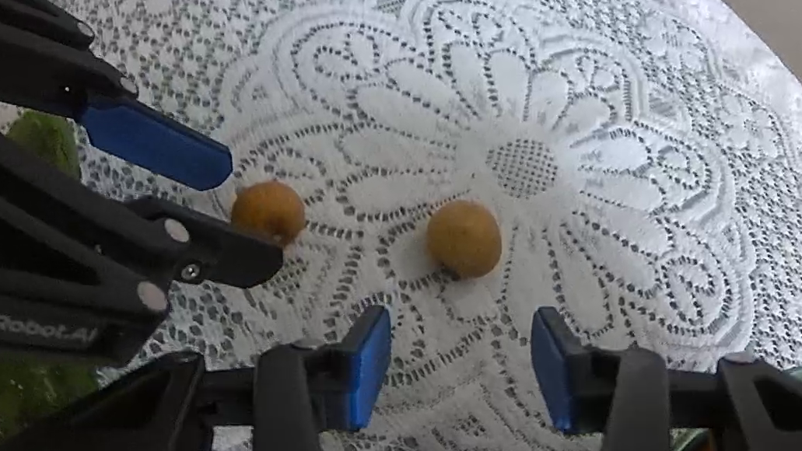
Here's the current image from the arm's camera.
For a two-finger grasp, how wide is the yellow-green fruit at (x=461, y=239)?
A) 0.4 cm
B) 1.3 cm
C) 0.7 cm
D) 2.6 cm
D)
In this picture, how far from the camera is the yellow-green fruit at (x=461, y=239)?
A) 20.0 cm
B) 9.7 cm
A)
